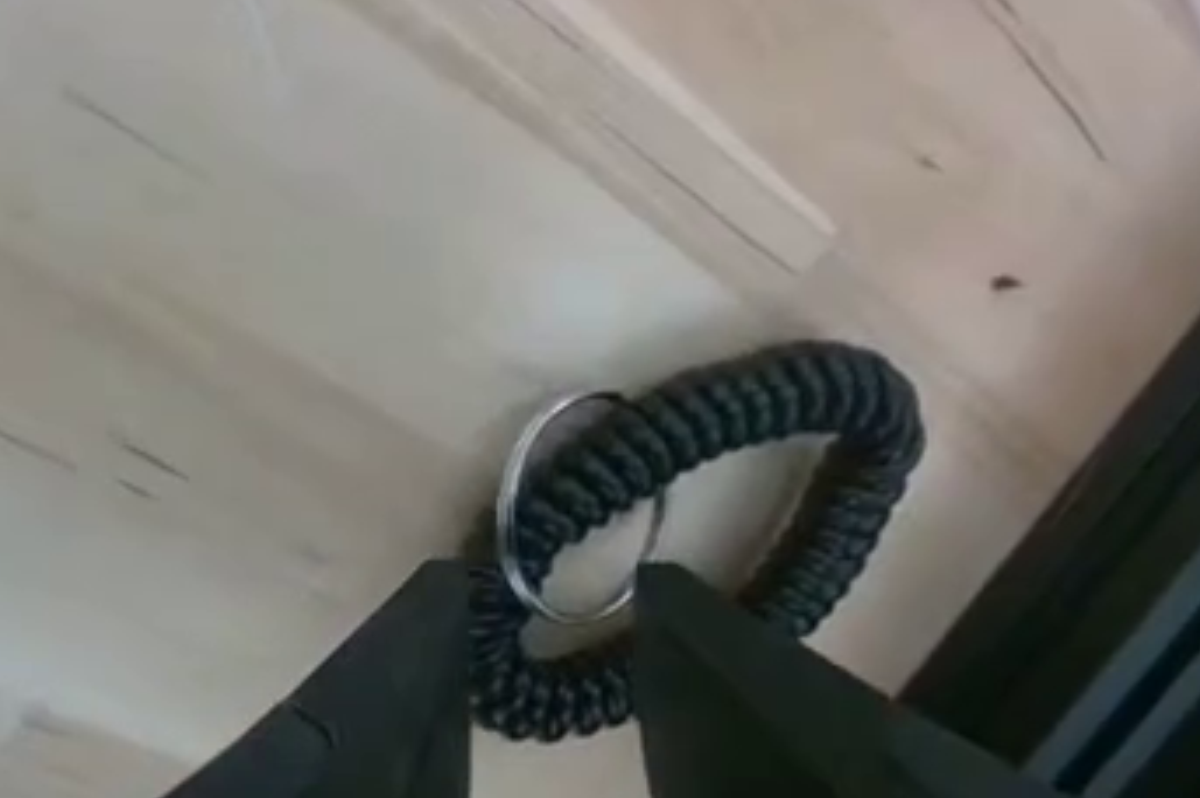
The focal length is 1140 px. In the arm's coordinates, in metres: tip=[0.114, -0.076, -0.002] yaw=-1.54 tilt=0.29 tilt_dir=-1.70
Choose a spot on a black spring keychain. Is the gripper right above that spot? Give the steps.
Black spring keychain: pixel (809, 386)
Going straight down, the gripper lands at: (513, 539)
Error right in the picture ≈ 0.033 m
Error up in the picture ≈ 0.013 m
Picture right, in the arm's axes = (cos(yaw), sin(yaw)) = (cos(-1.54), sin(-1.54)) = (0.031, -1.000)
Picture up, in the arm's axes = (-sin(yaw), cos(yaw)) = (1.000, 0.031)
Move = error right × picture right + error up × picture up = 0.033 × (0.031, -1.000) + 0.013 × (1.000, 0.031) = (0.014, -0.033) m
Goal = tip + move = (0.114, -0.076) + (0.014, -0.033) = (0.128, -0.109) m
Distance to move = √(0.014² + (-0.033)²) = 0.036 m
Lined up (within 0.02 m)? 0.036 ≥ 0.02, so no
